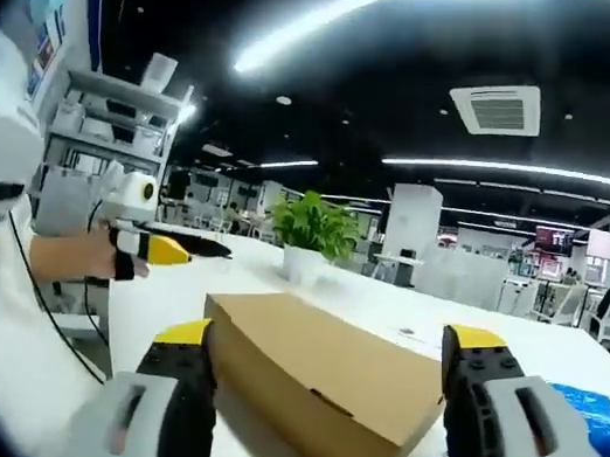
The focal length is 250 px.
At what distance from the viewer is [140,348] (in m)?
0.25

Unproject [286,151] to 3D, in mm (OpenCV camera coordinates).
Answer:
(-383, -1581, 4891)

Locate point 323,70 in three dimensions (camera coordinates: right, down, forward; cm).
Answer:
(17.4, -172.7, 229.8)

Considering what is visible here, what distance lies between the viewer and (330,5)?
1346mm

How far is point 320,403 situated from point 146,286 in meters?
0.49

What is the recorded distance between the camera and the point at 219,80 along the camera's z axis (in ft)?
9.04

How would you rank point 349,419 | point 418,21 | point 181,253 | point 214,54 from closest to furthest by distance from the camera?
1. point 349,419
2. point 181,253
3. point 418,21
4. point 214,54

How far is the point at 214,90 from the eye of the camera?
10.015 feet

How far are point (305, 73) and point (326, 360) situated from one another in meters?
2.90

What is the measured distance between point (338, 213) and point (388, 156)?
140.57 inches

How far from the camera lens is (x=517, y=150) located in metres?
2.37

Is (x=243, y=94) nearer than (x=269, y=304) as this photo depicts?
No

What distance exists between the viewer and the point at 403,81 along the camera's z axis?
2.10 meters

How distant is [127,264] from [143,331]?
0.411ft

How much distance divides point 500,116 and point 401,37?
1.34 metres

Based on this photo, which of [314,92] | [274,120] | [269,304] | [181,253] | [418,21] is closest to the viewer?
[181,253]

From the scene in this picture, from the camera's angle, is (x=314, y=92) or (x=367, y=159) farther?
(x=367, y=159)

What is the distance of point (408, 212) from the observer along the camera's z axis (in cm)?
481.8

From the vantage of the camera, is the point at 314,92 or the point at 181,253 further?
the point at 314,92

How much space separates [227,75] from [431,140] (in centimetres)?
299.4

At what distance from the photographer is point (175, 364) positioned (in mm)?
71

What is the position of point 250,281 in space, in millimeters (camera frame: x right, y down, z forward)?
(-173, 168, 760)

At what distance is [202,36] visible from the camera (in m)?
1.91
